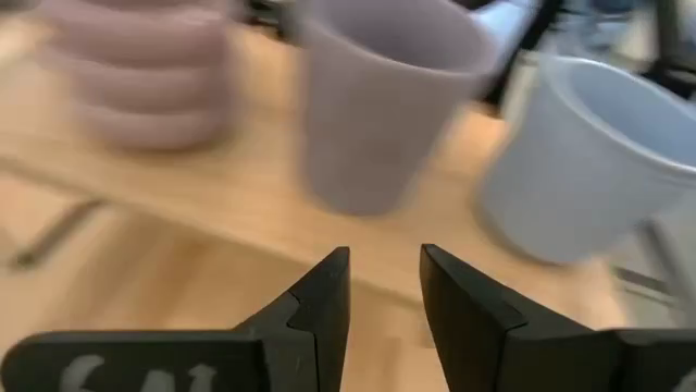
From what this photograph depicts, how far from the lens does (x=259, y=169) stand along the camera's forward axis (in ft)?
0.660

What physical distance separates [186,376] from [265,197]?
0.157m

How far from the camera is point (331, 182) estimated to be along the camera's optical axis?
0.566 ft

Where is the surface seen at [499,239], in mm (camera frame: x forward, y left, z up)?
(208, -88, -23)

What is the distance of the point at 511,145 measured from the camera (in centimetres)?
18.4

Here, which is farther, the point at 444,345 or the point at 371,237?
the point at 371,237

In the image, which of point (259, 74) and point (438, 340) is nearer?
point (438, 340)

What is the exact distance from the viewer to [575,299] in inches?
7.52

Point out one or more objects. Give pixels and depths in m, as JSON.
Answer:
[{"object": "grey-blue mug", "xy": [380, 98], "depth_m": 0.127}, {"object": "purple mug", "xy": [143, 75], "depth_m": 0.158}]

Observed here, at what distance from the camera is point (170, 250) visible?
311mm

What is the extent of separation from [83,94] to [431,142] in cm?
16.0

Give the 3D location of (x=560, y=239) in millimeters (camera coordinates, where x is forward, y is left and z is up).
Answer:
(181, -108, -20)

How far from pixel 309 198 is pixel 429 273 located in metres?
0.110

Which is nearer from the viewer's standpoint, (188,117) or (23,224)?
(188,117)

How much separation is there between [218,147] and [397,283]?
0.416 ft

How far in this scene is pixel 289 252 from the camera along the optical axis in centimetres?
17.4

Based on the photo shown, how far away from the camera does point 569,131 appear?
5.93 inches

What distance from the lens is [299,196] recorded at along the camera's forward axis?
196 mm
